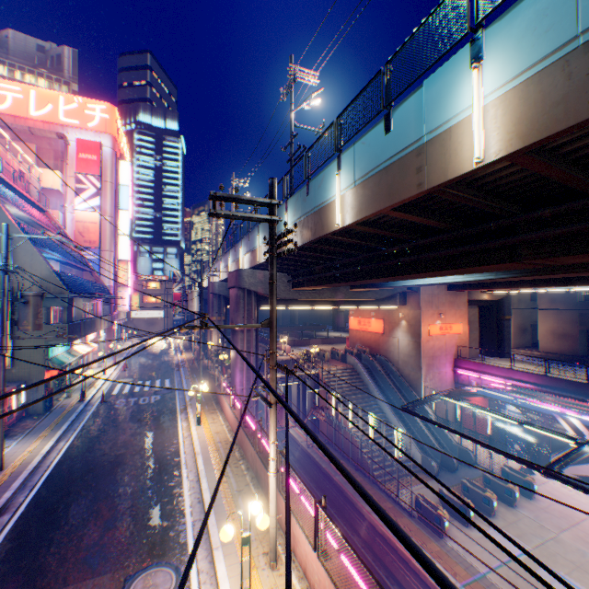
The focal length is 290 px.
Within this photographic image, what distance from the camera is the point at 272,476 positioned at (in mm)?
7516

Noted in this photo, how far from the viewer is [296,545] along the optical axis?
7695 millimetres

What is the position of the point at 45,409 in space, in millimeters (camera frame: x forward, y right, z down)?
(18344, -15506, 7194)

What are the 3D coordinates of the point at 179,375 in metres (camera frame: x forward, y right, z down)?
(28.36, -11.03, 7.75)

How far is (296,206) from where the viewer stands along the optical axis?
45.0 feet

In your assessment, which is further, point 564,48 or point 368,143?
point 368,143

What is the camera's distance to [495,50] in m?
5.36

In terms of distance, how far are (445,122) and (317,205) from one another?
235 inches

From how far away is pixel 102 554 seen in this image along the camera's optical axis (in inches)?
320

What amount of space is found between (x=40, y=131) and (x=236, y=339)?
35150 millimetres

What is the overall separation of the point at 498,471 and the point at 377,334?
1561 cm

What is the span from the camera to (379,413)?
25.8 meters

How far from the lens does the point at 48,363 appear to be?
723 inches

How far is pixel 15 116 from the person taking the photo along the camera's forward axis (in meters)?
34.7

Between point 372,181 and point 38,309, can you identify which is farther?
point 38,309

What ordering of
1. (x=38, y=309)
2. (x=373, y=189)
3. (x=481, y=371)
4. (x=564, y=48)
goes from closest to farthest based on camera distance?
1. (x=564, y=48)
2. (x=373, y=189)
3. (x=38, y=309)
4. (x=481, y=371)

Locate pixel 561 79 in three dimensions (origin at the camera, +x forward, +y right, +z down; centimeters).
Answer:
(448, 407, -327)

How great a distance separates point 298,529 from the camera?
7.60 m

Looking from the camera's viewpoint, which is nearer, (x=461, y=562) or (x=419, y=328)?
(x=461, y=562)

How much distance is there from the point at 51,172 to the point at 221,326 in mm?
40044

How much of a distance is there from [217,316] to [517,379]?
97.7 ft

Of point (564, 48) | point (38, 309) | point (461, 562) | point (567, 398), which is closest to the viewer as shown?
point (564, 48)

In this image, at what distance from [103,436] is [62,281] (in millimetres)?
10541
